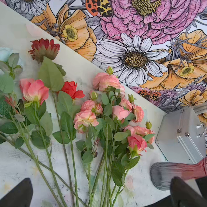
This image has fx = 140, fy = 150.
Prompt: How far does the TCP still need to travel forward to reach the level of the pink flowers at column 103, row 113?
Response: 0.349m more.

